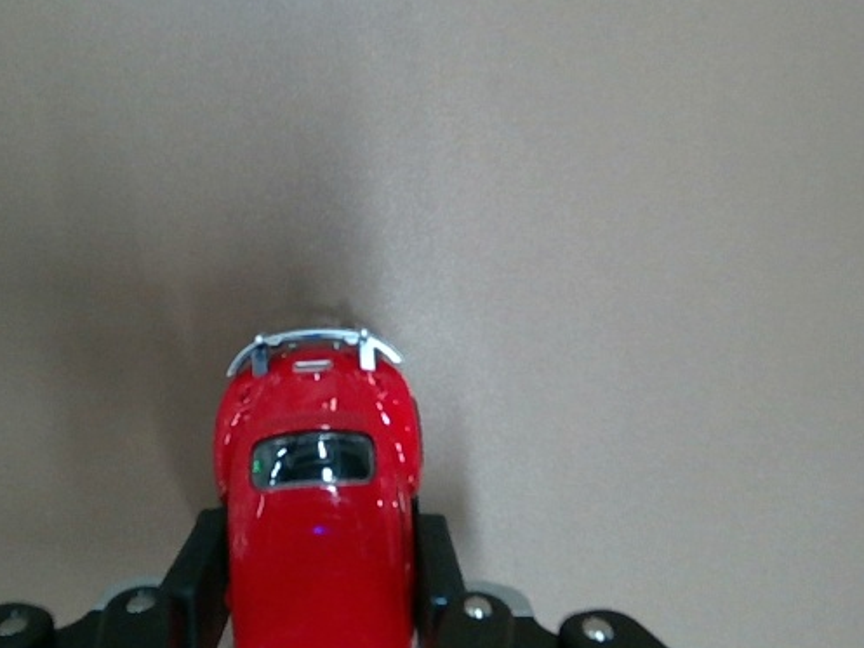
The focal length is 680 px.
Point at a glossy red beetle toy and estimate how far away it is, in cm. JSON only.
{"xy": [317, 435], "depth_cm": 13.9}
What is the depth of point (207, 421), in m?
0.162
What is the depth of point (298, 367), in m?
0.150
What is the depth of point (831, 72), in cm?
18.6
